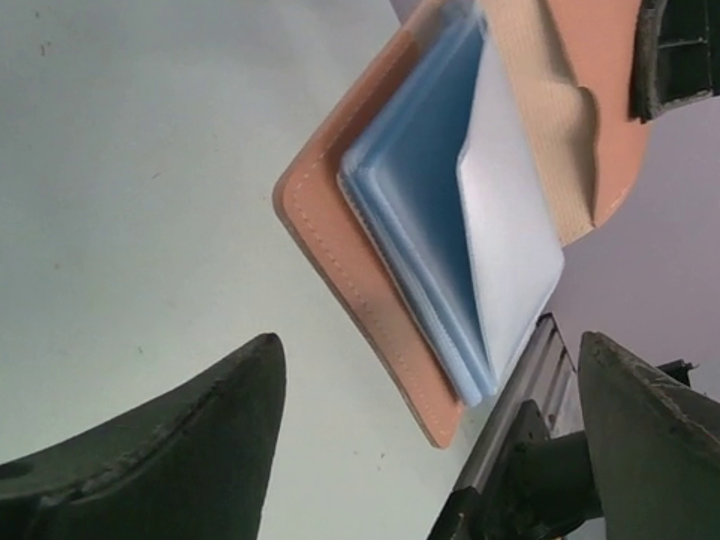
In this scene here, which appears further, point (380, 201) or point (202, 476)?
point (380, 201)

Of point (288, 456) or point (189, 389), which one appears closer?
point (189, 389)

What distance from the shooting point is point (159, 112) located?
0.305 m

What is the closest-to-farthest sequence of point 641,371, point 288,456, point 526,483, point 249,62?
1. point 641,371
2. point 288,456
3. point 249,62
4. point 526,483

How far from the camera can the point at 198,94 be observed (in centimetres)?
33.5

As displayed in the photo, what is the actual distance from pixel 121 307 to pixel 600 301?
0.609 meters

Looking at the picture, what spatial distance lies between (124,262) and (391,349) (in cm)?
13.4

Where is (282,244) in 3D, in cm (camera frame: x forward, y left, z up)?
(34.7, 4.0, 1.3)

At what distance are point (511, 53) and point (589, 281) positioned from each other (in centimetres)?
60.8

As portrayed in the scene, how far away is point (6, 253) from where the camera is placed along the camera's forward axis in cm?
21.8

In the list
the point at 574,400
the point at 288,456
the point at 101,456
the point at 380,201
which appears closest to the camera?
the point at 101,456

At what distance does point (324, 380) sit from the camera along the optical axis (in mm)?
333

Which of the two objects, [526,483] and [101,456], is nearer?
[101,456]

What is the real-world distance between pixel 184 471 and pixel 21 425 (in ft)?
0.428

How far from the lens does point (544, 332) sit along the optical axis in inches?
28.08

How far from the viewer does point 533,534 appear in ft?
1.415

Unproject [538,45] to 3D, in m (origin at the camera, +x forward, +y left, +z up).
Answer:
(0.172, -0.049, 0.062)

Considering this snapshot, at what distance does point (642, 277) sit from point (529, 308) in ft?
1.900

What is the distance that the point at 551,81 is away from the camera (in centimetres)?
18.1

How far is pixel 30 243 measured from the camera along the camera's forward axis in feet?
0.742

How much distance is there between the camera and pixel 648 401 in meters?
0.097

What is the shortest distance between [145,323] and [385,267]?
0.133 metres

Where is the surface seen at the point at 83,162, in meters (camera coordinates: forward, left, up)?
(0.257, 0.104, 0.041)
